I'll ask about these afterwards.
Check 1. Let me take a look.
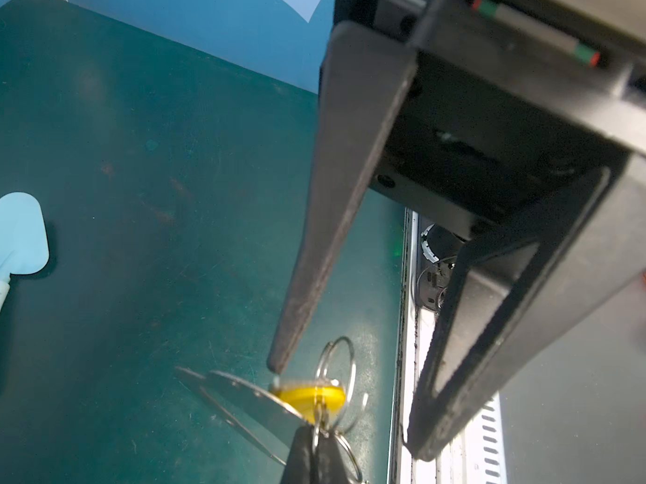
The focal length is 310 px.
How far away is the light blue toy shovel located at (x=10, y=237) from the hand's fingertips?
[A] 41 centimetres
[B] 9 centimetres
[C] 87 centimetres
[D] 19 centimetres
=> A
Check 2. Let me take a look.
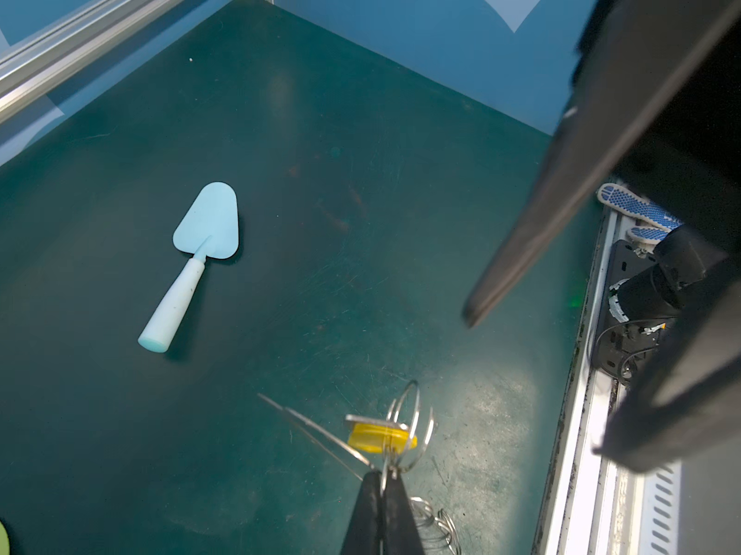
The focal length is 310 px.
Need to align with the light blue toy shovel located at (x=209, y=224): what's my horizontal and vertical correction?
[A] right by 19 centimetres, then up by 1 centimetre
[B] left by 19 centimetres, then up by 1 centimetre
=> B
